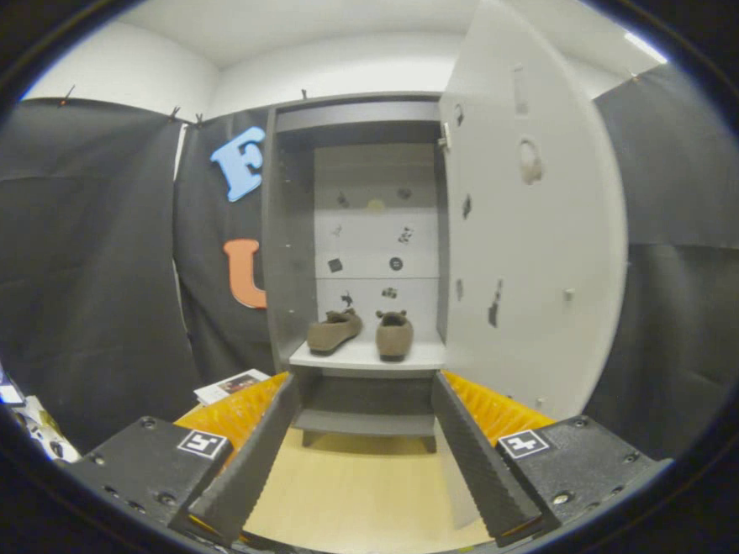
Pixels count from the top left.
Could you estimate how far the shoe cabinet at (290, 242) is from the camera? Use cm.

60.6 cm

Check if point (187, 158) is closer to camera than the shelf at (365, 357).

No

Is point (265, 257) nearer the camera than point (394, 190), or is it the reverse?

Point (265, 257)

What's the camera depth reading for point (204, 229)? Use cm.

101.0 cm

What's the camera's distance to point (254, 379)? Use cm.

77.1 cm

what depth is point (436, 94) at
Use cm.

42.3 cm

